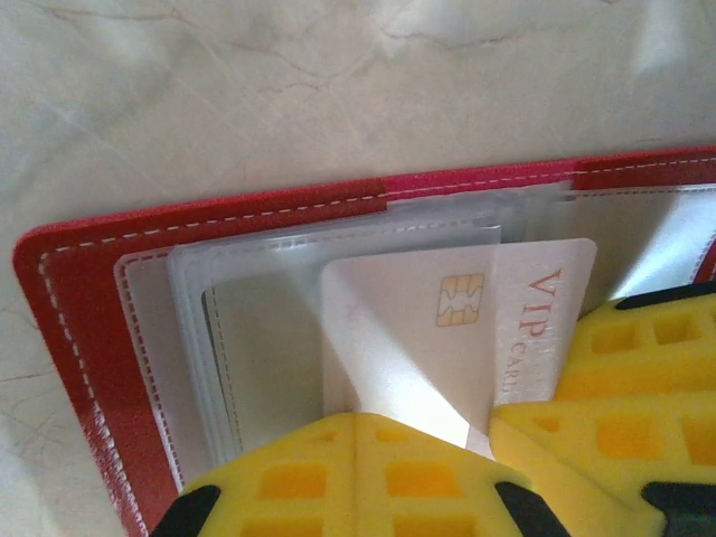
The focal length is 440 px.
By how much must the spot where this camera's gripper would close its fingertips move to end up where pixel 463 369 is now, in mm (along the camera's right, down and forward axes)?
(23, -14, 1)

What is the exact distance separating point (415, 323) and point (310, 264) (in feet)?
0.081

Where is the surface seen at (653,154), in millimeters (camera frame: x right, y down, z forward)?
(67, -26, 96)

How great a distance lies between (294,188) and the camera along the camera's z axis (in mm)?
75

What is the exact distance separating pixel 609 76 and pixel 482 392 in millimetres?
70

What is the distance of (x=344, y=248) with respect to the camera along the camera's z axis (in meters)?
0.078

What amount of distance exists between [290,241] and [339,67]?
2.9 centimetres

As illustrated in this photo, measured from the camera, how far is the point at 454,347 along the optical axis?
0.298 ft

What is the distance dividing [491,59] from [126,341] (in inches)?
3.18

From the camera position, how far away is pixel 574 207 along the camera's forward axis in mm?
95

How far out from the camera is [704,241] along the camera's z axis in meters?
0.111

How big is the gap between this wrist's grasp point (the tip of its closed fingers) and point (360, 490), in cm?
3.1

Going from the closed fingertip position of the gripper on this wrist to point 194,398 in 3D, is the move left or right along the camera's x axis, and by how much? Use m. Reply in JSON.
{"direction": "left", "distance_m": 0.031}

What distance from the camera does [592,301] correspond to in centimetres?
10.8

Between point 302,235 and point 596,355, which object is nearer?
point 302,235

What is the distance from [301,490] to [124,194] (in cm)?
5.5

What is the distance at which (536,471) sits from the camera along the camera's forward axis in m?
0.085

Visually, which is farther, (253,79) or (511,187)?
(511,187)

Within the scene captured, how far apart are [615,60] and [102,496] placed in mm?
138

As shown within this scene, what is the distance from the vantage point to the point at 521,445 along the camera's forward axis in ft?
0.290

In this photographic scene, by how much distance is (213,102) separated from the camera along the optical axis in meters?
0.065

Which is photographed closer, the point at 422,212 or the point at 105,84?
the point at 105,84

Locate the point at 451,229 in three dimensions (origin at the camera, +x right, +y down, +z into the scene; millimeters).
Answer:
(19, -8, 83)

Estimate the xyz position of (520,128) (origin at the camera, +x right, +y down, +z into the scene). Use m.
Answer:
(0.033, -0.028, 0.085)
